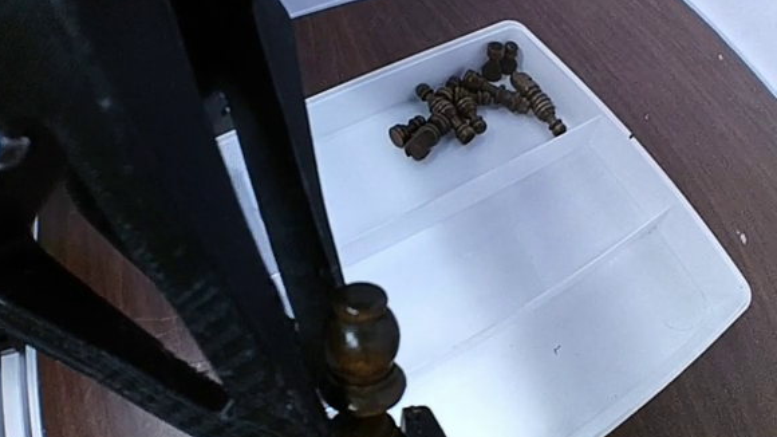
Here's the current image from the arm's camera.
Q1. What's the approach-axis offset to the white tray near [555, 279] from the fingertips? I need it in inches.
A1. I'd say 6.0 in.

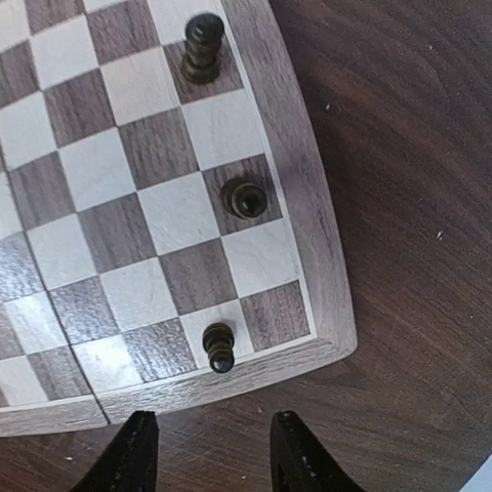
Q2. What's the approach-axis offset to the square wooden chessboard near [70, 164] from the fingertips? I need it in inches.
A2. I'd say 3.4 in.

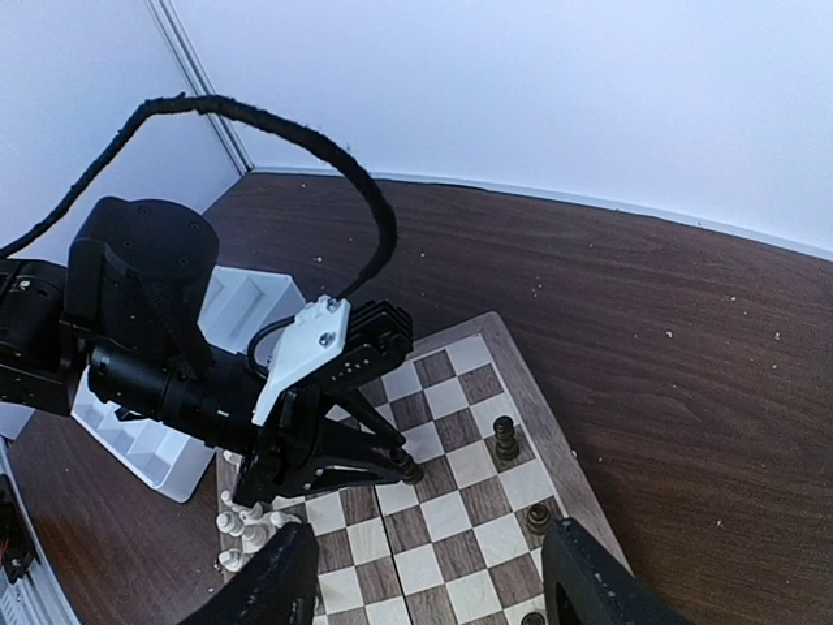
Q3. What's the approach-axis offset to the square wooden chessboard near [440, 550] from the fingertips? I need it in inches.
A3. I'd say 4.6 in.

